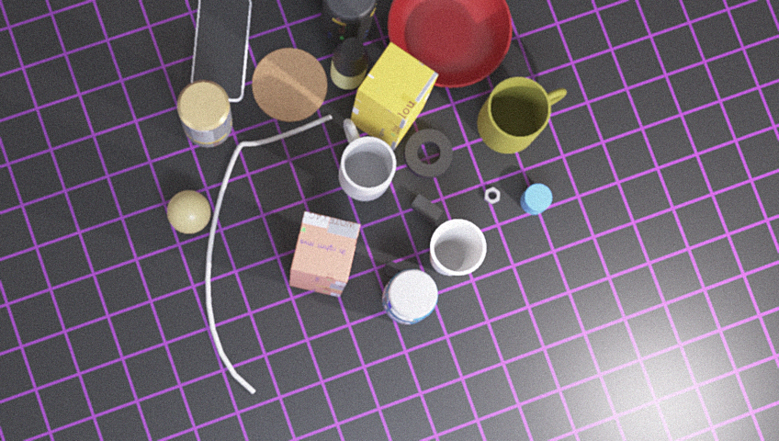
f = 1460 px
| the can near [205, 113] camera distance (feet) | 6.1 |
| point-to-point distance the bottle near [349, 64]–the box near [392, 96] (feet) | 0.4 |
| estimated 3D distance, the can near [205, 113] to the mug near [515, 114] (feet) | 1.4 |
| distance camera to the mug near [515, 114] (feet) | 6.6 |
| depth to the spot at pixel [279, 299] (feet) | 6.4 |
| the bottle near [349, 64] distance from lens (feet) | 6.2 |
